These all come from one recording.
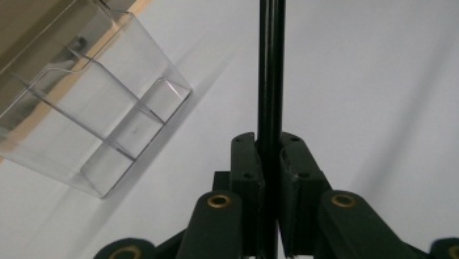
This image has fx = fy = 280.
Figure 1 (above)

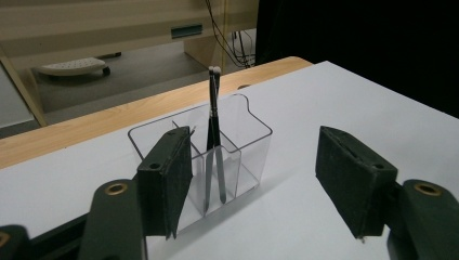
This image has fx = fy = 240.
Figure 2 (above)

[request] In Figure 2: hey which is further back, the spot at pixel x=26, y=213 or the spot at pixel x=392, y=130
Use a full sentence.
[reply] Given the spot at pixel x=26, y=213 and the spot at pixel x=392, y=130, the farther one from the lens is the spot at pixel x=392, y=130.
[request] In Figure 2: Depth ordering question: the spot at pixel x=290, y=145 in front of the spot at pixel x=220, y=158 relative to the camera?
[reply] nope
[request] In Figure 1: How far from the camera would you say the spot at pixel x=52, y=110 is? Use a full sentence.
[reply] In camera coordinates, the spot at pixel x=52, y=110 has a depth of 18.6 cm.
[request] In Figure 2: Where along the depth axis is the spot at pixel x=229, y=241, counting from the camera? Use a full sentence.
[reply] The spot at pixel x=229, y=241 appears at a camera distance of 23.6 cm.
